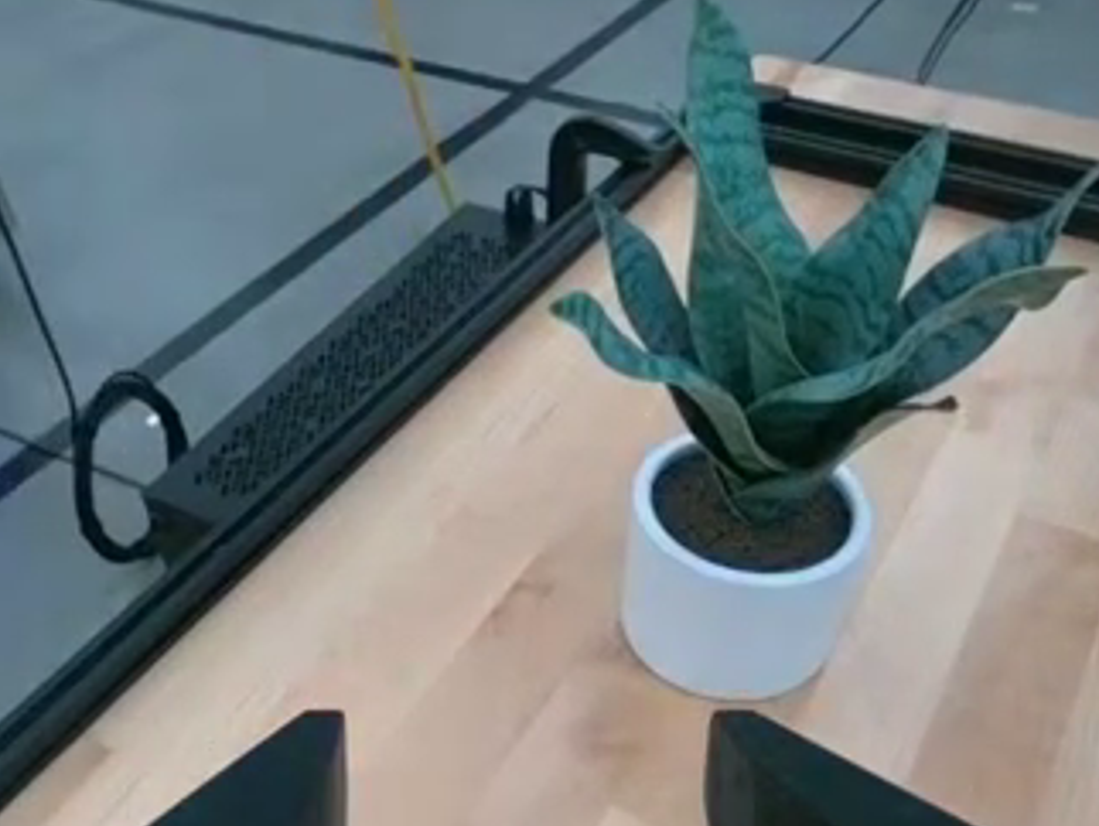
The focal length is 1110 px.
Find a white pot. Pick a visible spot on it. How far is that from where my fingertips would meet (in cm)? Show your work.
Where the fingertips would meet: pixel (538, 771), depth ≈ 11.0 cm
White pot: pixel (725, 629), depth ≈ 43.8 cm
Ahead = object depth − fingertip depth = 43.8 − 11.0 = 32.8 cm
Right of the fingertips ≈ 10.5 cm
Down from the fingertips ≈ 0.1 cm
Straight-line distance = √(ahead² + right² + down²) = √(32.8² + 10.5² + 0.1²) = 34.4 cm
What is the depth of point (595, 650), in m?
0.490
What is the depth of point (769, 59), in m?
0.870
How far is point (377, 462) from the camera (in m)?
0.584
